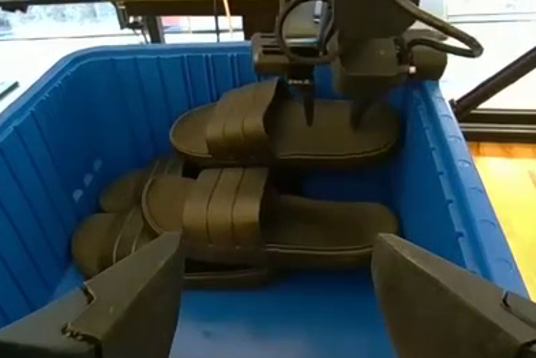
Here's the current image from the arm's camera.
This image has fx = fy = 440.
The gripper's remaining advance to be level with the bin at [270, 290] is 31 centimeters.
